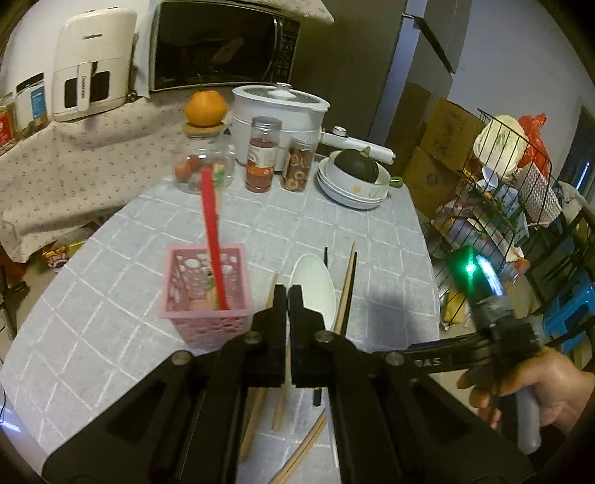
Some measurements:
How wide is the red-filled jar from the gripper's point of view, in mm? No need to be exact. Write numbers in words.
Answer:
fifty-six millimetres
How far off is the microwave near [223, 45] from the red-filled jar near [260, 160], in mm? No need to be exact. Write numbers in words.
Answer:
three hundred sixty-five millimetres
